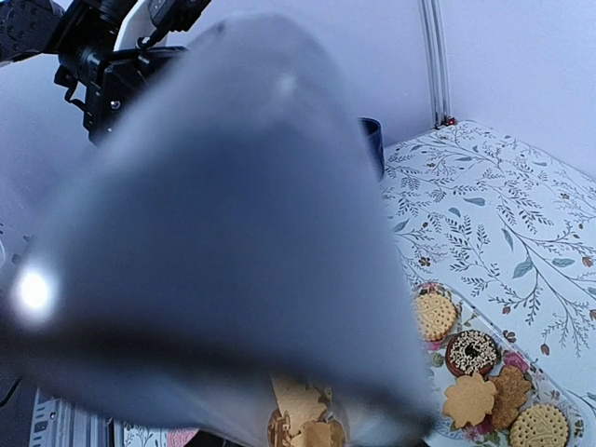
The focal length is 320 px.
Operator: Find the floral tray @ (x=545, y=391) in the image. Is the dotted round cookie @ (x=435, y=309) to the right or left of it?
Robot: Left.
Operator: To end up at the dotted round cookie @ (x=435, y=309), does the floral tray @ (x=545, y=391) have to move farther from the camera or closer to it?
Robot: Farther.
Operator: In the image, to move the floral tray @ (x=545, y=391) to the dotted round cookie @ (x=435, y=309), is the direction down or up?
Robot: Up.
